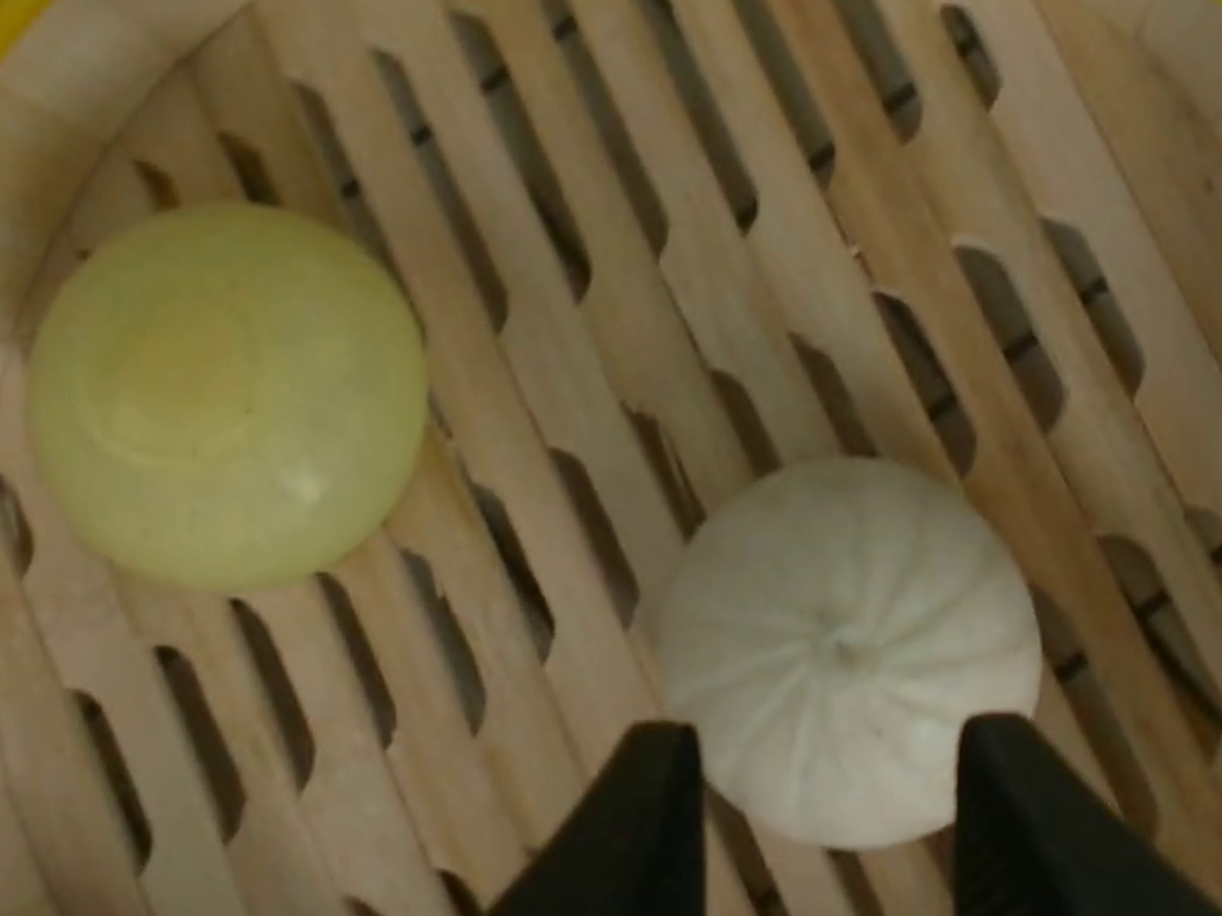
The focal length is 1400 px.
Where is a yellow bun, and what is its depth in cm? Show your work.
Position in the image: (230, 360)
Opposite edges: (190, 207), (265, 585)
Span in the image = √((265 - 190)² + (585 - 207)²) = 385 px
True span ≈ 5.5 cm
Distance from the camera = focal length × true span / span in the image = 1400 × 5.5 / 385 = 20.0 cm
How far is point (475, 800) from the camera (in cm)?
22.0
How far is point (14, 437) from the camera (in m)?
0.224
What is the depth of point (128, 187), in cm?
23.1
